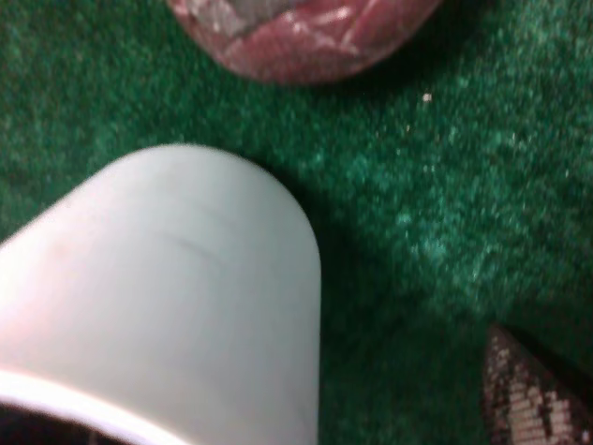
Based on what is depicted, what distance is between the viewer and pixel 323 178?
15.6 cm

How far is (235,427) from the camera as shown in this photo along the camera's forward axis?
0.067m

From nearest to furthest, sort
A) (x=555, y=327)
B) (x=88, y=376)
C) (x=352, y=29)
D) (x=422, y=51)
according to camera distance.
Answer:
(x=88, y=376) → (x=352, y=29) → (x=422, y=51) → (x=555, y=327)

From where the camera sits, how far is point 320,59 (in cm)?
10.0

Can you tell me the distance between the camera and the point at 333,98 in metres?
0.147

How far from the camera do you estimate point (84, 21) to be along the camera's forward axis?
0.143 meters

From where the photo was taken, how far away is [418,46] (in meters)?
0.140

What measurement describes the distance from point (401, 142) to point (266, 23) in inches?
2.64

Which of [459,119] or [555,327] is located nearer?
[459,119]

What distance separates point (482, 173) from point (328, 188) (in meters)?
0.041

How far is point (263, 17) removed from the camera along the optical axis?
0.092 m

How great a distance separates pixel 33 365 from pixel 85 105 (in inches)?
4.21

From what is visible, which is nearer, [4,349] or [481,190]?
[4,349]

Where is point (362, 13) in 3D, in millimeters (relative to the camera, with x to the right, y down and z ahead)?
(11, -34, 93)

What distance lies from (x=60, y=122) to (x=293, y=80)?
7.8 cm

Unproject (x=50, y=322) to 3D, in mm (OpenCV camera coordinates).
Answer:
(-28, 12, 67)

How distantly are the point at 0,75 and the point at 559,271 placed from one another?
161 millimetres

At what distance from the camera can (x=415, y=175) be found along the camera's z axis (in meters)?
0.154

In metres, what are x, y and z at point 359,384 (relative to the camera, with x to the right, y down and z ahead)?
(0.020, 0.052, 0.184)

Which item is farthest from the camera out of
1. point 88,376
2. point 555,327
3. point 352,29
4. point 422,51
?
point 555,327

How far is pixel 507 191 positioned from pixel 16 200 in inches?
5.38

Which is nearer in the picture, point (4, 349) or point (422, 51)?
point (4, 349)

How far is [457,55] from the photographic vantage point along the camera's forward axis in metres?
0.140
